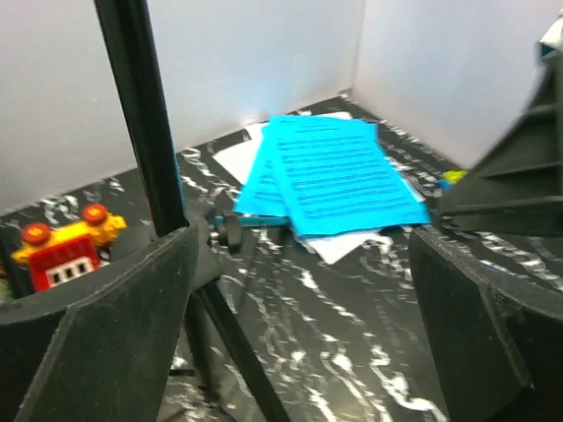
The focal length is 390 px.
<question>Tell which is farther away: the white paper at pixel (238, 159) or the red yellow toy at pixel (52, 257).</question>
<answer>The white paper</answer>
